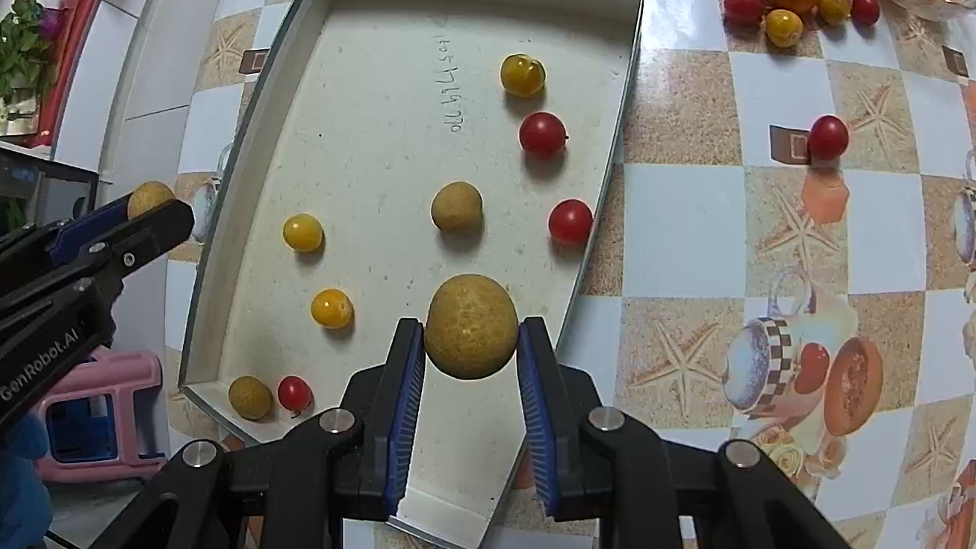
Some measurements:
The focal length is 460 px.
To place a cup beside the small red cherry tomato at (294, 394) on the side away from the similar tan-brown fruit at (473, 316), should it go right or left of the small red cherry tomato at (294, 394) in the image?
left
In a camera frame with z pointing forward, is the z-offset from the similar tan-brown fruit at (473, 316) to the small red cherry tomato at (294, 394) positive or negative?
positive
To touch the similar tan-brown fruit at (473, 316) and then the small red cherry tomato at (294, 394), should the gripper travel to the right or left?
left
